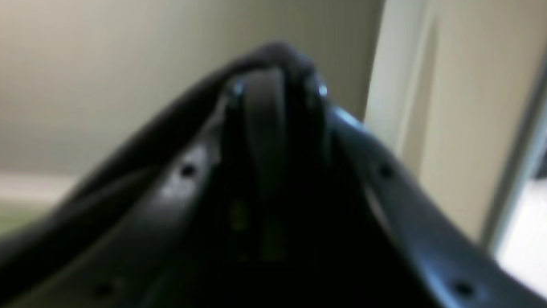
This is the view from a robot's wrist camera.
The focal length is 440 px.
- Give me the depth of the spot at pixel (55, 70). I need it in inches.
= 25.1
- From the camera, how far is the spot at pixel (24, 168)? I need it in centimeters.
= 72.2
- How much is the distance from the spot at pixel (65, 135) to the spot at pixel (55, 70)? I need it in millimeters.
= 105
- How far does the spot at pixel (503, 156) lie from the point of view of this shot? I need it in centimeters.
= 35.4
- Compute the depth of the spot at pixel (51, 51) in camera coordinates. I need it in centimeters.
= 62.4
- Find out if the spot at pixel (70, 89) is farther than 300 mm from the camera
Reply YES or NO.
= YES.
